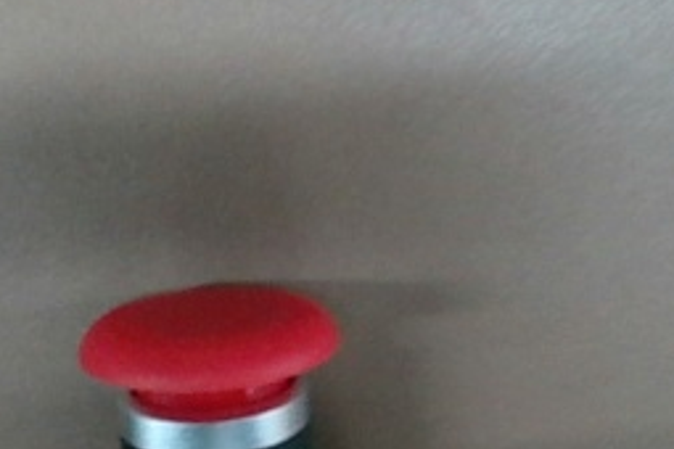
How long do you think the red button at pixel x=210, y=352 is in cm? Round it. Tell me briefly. Approximately 4 cm.
